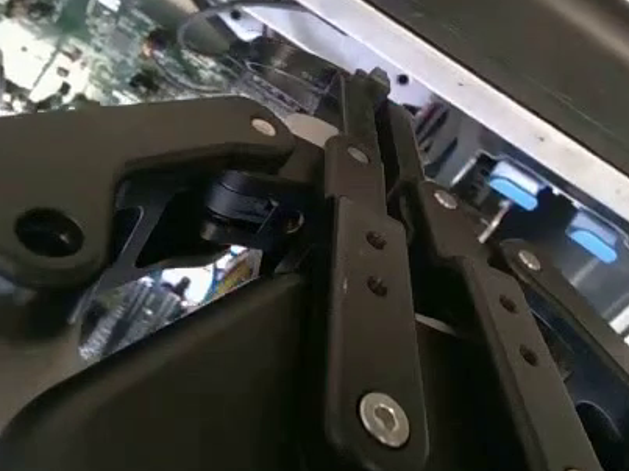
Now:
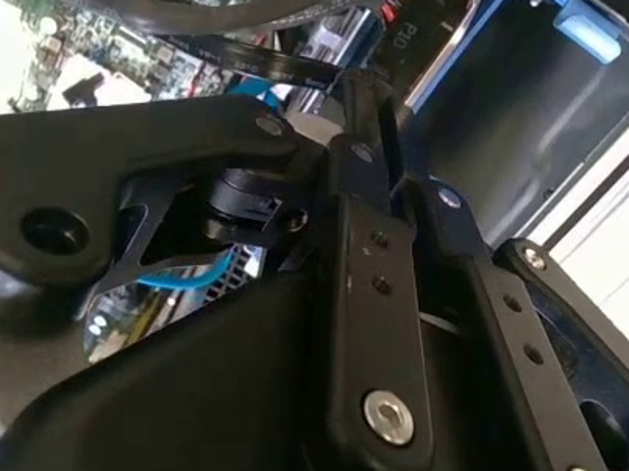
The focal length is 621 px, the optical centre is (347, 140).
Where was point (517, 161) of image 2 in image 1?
hidden
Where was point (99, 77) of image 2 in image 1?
hidden
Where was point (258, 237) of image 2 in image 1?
on the gripper
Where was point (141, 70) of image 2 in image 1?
hidden
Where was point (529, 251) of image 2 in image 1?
on the gripper
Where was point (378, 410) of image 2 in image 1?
on the gripper
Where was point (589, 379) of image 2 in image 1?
on the gripper
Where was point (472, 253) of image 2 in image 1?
on the gripper
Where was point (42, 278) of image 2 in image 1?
on the gripper
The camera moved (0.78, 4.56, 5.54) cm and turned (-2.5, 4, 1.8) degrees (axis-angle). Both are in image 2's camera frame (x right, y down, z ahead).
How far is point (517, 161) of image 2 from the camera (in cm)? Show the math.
Match in image 1: hidden, so can't triangulate
Depth ≈ 20.1 cm
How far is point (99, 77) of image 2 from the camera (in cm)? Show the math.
Match in image 1: hidden, so can't triangulate
Depth ≈ 30.7 cm
